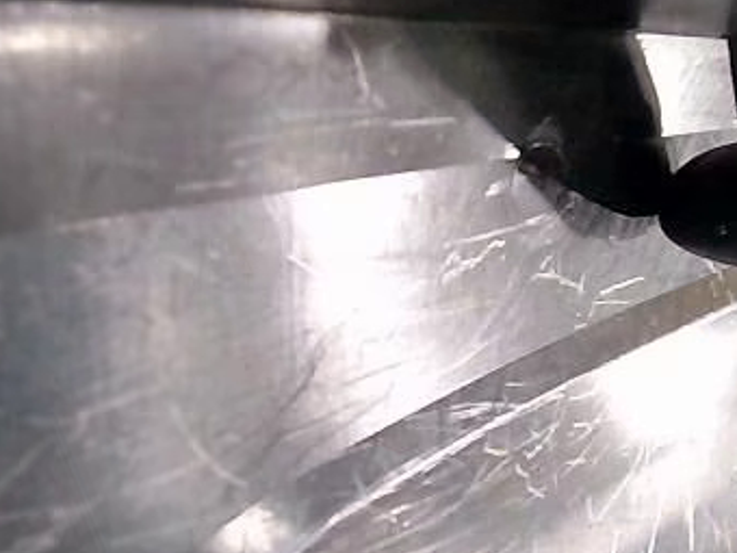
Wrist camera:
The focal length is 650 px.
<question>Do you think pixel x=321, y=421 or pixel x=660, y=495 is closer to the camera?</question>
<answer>pixel x=321, y=421</answer>
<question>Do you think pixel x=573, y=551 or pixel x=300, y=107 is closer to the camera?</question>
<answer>pixel x=300, y=107</answer>
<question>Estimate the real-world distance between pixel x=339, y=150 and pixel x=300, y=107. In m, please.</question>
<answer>0.005 meters</answer>
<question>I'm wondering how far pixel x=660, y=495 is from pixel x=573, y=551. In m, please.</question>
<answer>0.021 meters</answer>
